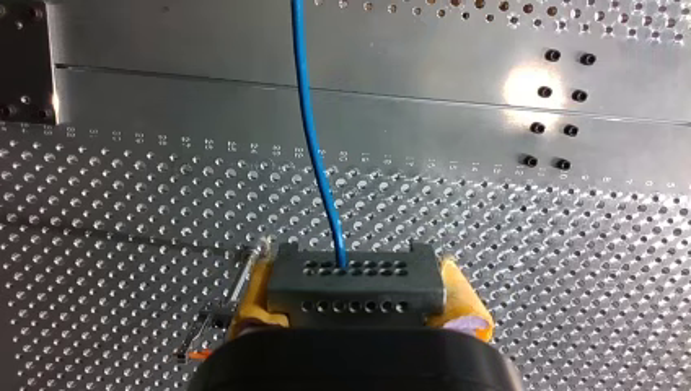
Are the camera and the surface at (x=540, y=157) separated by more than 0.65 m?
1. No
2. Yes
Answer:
1
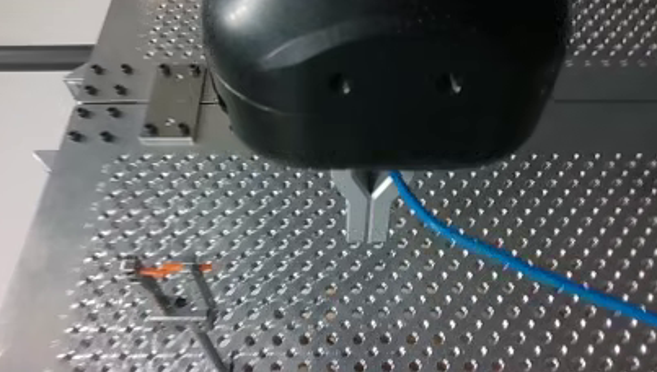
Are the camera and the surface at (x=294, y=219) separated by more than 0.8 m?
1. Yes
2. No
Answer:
2
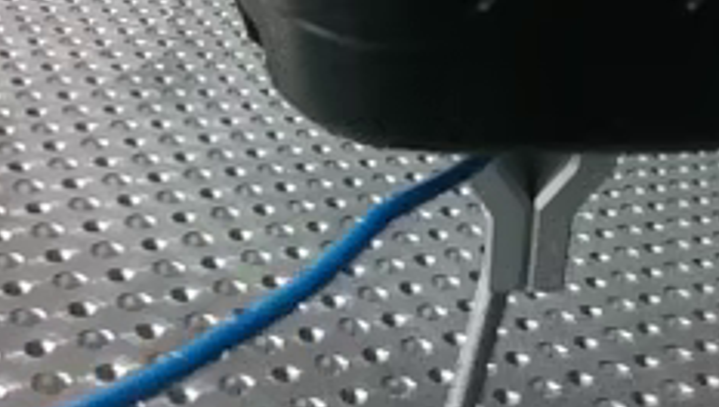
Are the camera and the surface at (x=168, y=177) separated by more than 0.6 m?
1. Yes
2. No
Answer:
2
